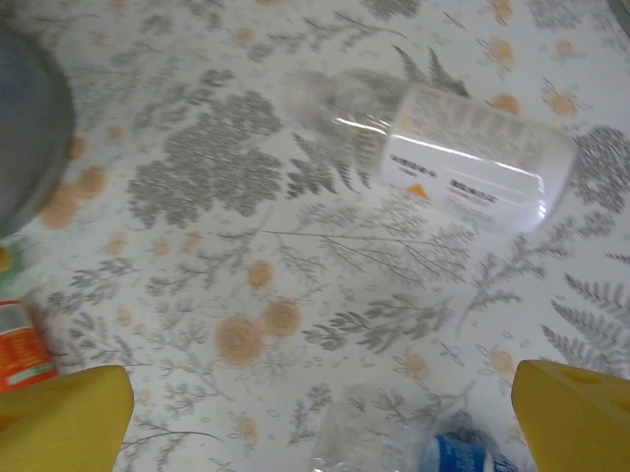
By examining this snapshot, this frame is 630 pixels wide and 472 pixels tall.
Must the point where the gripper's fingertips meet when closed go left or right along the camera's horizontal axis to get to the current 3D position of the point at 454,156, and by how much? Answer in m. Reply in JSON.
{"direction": "right", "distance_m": 0.076}

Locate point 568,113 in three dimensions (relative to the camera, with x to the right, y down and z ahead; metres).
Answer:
(0.176, -0.086, 0.267)

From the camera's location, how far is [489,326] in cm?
26.5

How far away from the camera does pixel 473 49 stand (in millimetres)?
285

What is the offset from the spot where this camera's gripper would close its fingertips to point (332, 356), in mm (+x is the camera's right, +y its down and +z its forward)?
(10, 55, 194)

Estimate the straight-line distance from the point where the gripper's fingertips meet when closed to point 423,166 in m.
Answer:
0.165

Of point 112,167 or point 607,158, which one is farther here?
point 112,167

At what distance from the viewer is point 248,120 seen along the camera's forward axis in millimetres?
322

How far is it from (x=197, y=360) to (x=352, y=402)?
0.424 feet

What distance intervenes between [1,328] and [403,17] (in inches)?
15.95

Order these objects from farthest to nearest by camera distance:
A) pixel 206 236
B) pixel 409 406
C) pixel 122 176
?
1. pixel 122 176
2. pixel 206 236
3. pixel 409 406

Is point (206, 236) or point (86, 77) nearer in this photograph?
point (206, 236)

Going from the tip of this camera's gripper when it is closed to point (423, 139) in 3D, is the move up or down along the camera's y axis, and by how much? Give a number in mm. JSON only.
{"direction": "up", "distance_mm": 92}

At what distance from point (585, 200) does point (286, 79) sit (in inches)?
9.47

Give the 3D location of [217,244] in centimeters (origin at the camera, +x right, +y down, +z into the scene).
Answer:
(-8.3, 0.7, 31.8)

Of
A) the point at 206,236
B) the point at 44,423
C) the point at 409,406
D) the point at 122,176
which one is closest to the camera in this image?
the point at 44,423

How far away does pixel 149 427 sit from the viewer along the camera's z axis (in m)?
0.316

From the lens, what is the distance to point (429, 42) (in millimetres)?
294

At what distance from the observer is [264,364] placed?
11.77 inches

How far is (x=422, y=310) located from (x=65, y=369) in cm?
31.4

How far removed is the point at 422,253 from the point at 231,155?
174 mm

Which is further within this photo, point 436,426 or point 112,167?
point 112,167

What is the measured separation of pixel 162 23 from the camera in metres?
0.352

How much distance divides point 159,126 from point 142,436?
10.46 inches

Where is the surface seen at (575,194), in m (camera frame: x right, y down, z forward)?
(0.176, -0.028, 0.261)

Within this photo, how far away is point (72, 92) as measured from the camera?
36.8cm

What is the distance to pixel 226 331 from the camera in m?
0.308
